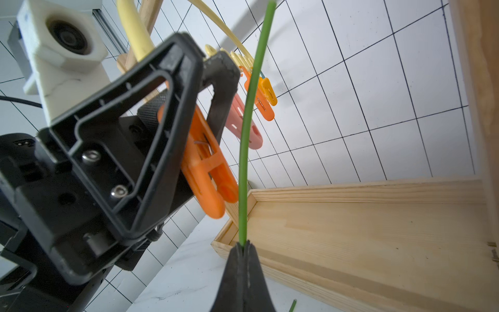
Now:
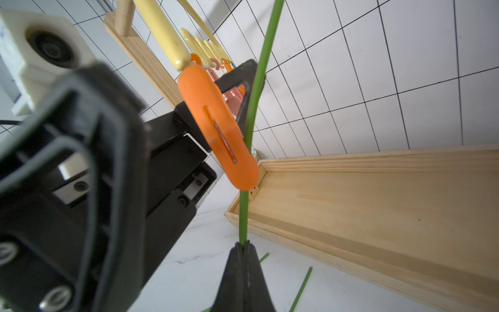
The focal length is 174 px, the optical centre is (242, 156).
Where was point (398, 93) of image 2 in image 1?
[370, 130]
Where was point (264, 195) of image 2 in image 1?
[252, 225]
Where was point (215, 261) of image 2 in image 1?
[198, 295]
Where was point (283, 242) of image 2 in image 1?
[267, 272]
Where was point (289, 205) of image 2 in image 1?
[276, 234]
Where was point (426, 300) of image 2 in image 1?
out of view
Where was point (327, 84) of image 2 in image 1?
[309, 121]
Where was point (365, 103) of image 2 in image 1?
[343, 138]
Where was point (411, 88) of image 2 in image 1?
[379, 126]
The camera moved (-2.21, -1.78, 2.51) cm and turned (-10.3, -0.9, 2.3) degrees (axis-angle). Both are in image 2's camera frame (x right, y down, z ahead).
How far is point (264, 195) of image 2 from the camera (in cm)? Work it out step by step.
In image 1: (252, 225)
Lens distortion: small
Corrected for the turn = (252, 225) rotated by (10.3, 0.9, -2.3) degrees = (256, 190)
Shift in x = 256 - 264 = -8 px, too small to triangulate
Estimated depth ≈ 57.9 cm
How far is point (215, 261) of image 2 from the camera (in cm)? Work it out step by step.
In image 1: (198, 295)
Lens distortion: small, but non-square pixels can throw off triangulation
Estimated depth ≈ 51.0 cm
